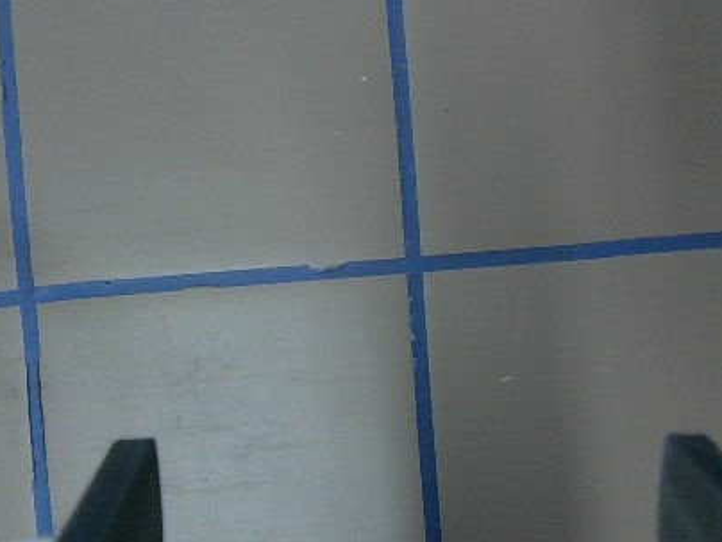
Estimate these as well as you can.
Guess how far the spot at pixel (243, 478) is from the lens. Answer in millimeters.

Roughly 513 mm from the viewpoint.

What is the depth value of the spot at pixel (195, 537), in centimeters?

The spot at pixel (195, 537) sits about 51.5 cm away.

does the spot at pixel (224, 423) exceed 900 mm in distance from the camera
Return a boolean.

false

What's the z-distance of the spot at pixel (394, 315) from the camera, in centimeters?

50.9 cm or so.

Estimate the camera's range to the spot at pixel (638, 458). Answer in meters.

0.511 m from the camera.

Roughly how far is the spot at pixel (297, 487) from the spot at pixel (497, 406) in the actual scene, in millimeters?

The distance is about 131 mm.

